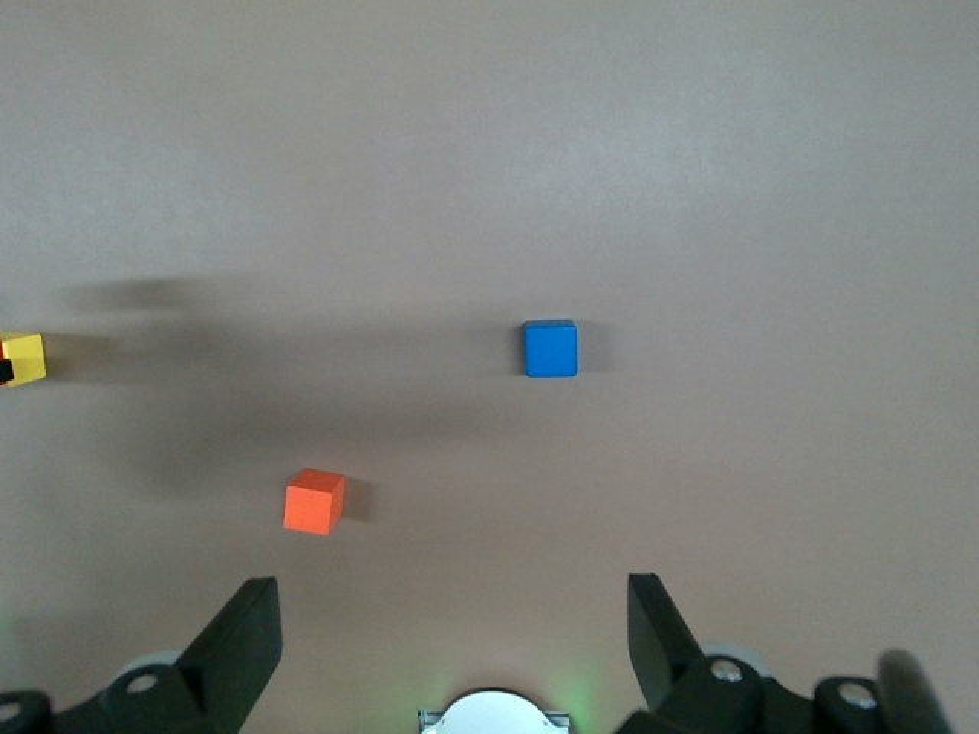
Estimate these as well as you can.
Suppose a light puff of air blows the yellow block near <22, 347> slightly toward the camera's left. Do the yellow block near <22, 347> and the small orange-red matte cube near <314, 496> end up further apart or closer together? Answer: Further apart
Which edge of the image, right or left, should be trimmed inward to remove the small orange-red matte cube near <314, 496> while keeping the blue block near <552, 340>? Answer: Left
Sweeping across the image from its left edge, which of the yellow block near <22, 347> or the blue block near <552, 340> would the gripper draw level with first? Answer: The yellow block
